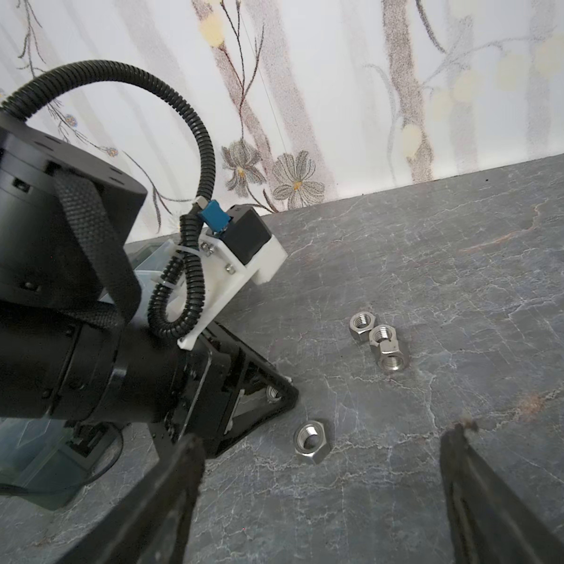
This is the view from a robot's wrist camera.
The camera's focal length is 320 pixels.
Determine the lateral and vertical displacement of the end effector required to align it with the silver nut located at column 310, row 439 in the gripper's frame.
left by 0.3cm, then down by 12.6cm
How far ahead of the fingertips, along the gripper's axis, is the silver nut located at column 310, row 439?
approximately 10.2cm
